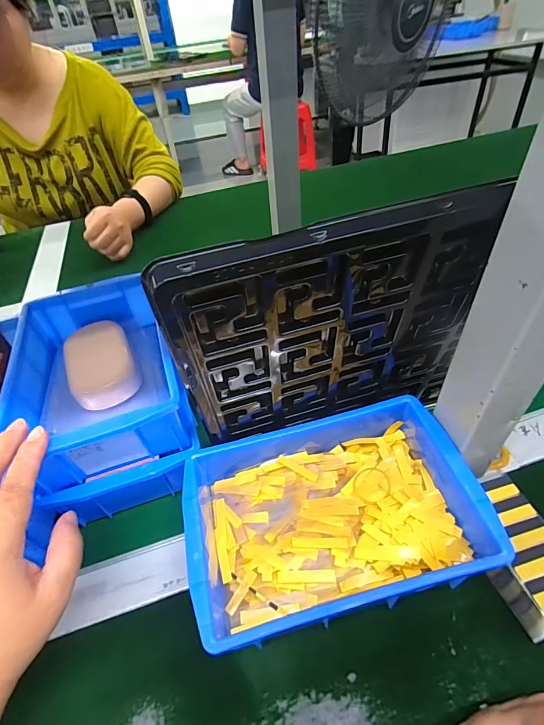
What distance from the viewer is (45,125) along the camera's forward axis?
0.767m

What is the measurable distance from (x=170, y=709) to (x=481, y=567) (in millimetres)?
218

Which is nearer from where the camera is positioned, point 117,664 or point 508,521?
point 117,664

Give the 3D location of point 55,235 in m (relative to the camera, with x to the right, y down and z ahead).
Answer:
(-0.435, -0.255, 0.763)

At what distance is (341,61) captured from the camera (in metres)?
0.899

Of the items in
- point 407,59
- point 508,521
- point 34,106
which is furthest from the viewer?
point 407,59

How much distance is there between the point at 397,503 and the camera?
11.32 inches

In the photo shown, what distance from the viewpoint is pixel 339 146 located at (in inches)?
41.38

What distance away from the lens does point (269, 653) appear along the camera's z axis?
0.260 m

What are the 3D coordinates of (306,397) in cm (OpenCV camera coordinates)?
(2.7, 2.7, 29.5)

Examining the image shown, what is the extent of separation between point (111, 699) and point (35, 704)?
50 mm

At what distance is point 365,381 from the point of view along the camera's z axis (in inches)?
11.91

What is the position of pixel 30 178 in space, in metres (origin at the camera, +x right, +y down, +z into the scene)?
(-0.506, -0.385, 0.795)

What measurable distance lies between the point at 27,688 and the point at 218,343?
0.271m

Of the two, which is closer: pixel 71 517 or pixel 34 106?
pixel 71 517

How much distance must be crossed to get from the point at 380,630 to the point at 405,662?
22 mm

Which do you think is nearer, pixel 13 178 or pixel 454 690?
pixel 454 690

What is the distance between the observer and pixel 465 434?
10.63 inches

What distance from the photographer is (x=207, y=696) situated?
24.8 centimetres

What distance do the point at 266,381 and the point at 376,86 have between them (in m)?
0.982

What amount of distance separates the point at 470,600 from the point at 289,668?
0.443ft

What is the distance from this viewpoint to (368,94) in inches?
36.90

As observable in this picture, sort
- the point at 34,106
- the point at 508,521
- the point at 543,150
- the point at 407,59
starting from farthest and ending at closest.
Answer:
the point at 407,59 → the point at 34,106 → the point at 508,521 → the point at 543,150
